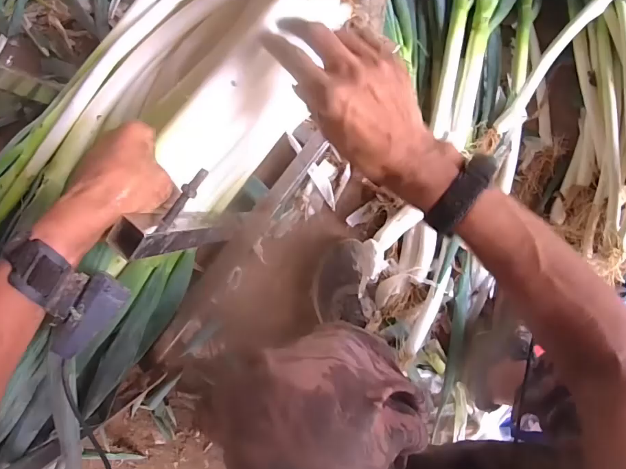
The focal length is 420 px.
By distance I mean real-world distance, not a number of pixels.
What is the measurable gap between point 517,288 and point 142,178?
290 mm

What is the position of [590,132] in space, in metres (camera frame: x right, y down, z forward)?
(0.481, -0.159, 0.592)

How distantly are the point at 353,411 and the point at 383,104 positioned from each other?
0.688 feet

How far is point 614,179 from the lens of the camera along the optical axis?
21.16 inches

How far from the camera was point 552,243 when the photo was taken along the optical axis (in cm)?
27.8

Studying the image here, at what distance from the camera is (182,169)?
0.359m

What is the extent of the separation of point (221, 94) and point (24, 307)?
0.236 m

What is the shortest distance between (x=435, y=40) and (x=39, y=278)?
675 millimetres

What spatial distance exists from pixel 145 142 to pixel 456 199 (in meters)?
0.244

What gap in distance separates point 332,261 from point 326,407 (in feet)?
1.512

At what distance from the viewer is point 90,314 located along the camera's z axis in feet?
0.848

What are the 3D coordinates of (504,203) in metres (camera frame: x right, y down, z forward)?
(0.144, -0.020, 0.292)

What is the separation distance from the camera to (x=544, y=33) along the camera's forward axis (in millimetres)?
625

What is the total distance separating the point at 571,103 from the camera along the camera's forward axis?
61.5 cm

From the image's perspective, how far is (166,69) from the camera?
462mm

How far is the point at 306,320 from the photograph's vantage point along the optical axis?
70.8 centimetres

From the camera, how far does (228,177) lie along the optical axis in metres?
0.463

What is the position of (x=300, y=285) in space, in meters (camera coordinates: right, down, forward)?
(-0.020, 0.086, 0.711)
